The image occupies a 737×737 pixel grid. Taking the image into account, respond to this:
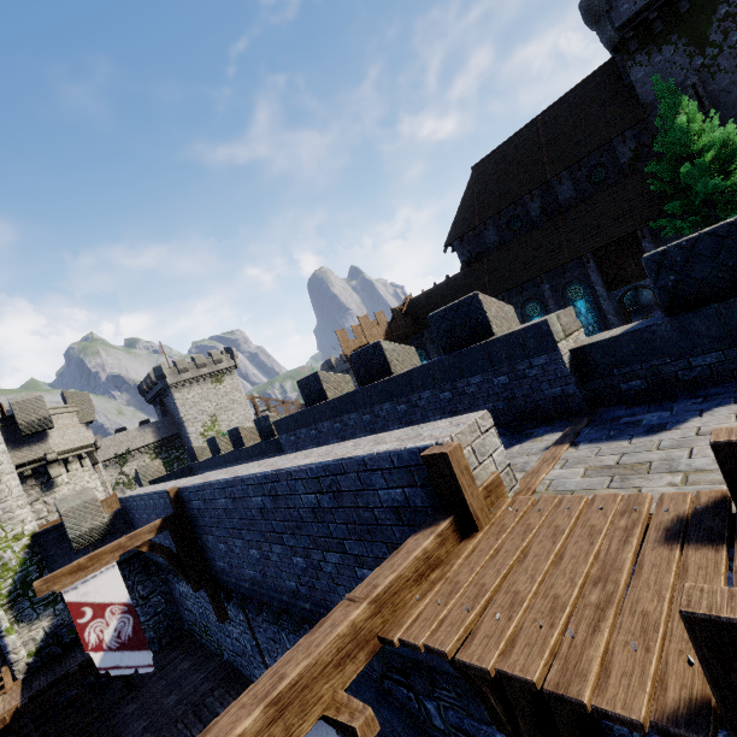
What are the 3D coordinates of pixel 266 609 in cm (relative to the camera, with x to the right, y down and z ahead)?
(-264, 628, 997)

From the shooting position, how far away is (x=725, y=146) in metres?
17.1

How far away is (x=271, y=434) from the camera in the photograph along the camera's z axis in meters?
15.1

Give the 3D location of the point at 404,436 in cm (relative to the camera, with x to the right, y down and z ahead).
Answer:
(45, 86, 489)

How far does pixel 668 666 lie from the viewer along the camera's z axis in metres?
1.76

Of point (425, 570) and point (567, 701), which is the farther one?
point (425, 570)

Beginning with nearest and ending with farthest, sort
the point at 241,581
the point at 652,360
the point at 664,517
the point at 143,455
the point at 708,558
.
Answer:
the point at 708,558
the point at 664,517
the point at 652,360
the point at 241,581
the point at 143,455

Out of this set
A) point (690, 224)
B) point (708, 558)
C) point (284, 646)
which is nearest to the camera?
point (708, 558)

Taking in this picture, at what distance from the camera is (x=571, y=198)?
26.8 metres

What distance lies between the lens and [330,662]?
249 cm

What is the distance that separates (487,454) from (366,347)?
6.36 meters

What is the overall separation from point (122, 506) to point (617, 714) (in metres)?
21.2

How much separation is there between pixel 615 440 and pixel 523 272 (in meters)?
25.1

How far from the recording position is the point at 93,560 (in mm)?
9383

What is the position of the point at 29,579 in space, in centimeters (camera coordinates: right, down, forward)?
(-1407, 878, 1591)

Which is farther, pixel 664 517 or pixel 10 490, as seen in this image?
pixel 10 490

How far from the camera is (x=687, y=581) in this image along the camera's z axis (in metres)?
2.18

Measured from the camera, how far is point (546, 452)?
208 inches

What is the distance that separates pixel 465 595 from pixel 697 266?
5.58 metres

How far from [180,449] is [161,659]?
40674 millimetres

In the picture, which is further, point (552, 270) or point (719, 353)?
point (552, 270)

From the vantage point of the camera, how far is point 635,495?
3192 millimetres

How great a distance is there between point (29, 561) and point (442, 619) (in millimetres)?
20885
